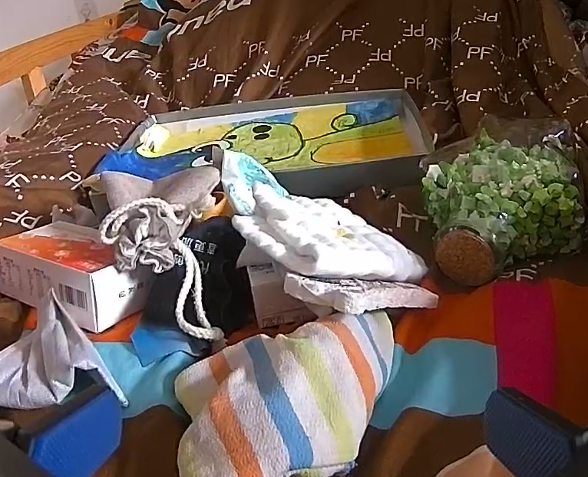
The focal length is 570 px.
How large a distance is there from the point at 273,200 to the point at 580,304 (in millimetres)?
229

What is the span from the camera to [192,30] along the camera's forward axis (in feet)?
3.204

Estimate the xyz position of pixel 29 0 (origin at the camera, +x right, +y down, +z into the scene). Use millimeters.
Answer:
(-789, -715, 1463)

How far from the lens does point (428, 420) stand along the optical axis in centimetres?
27.8

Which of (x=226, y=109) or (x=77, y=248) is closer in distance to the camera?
(x=77, y=248)

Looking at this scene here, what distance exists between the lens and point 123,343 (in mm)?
362

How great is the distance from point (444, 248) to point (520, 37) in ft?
1.777

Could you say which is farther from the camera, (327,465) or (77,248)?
(77,248)

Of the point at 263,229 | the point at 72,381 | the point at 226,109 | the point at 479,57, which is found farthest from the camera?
the point at 226,109

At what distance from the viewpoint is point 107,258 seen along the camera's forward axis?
399 mm

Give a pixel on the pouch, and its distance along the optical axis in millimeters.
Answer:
[150, 226], 381 millimeters

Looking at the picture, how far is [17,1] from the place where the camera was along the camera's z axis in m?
1.472

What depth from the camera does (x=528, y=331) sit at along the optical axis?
0.326 meters

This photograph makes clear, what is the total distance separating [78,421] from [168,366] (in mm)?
244

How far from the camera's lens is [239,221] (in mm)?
404

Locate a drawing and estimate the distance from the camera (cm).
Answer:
(295, 143), 70.1 cm

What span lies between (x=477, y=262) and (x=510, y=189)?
0.233ft

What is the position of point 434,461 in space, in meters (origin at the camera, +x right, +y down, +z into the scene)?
(0.067, 0.106, 0.252)

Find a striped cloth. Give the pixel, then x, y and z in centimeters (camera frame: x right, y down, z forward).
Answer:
[289, 411], at (-0.2, 7.9, 25.2)

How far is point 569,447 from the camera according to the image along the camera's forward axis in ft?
0.270

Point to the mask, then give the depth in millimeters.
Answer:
(34, 365), 307 millimeters
